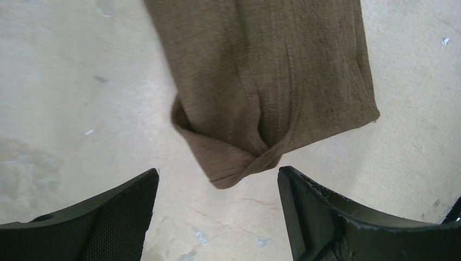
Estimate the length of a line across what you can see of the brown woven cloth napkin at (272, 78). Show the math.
True size ~ 15.8 cm
Edge pixels: (177, 95), (368, 62)
Apparent size = sqrt((368 - 177)**2 + (95 - 62)**2) = 194 px
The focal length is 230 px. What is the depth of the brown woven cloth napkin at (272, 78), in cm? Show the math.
Depth = focal length * true size / apparent size = 230 * 15.8 / 194 = 18.7 cm
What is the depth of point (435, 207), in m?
0.244
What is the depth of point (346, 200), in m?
0.095
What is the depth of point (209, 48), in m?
0.172
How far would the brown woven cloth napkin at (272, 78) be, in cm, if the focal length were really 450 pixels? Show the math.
Depth = focal length * true size / apparent size = 450 * 15.8 / 194 = 36.6 cm
